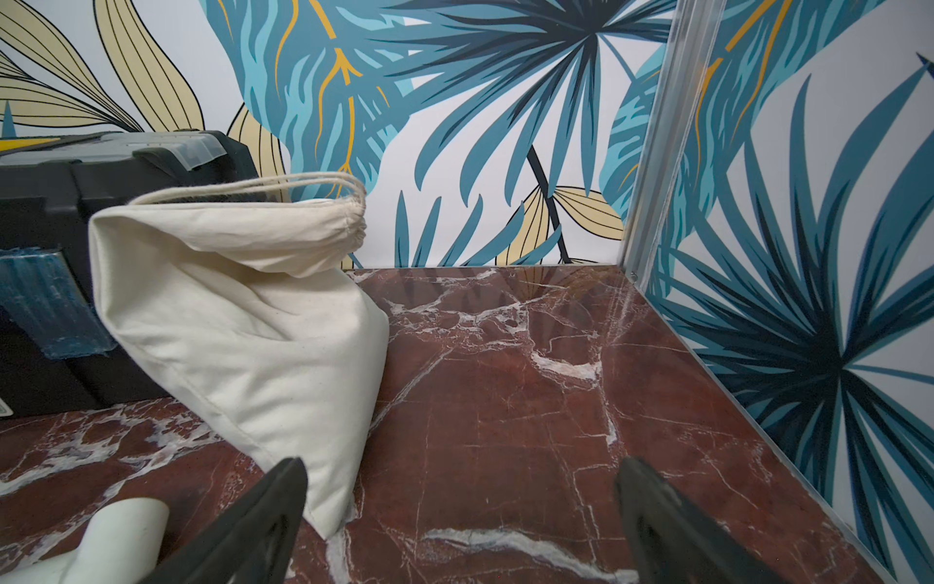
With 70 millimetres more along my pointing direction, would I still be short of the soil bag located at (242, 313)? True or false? True
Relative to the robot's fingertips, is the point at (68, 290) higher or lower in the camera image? Higher
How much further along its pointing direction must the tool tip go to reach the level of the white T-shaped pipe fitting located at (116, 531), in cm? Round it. 4 centimetres
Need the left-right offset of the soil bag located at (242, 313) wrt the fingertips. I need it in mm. Left by 126 millimetres
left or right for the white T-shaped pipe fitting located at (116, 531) Left
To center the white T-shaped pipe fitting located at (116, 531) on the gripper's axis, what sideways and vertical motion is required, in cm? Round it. Left by 18 centimetres; down by 10 centimetres
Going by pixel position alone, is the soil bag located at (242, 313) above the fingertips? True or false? True
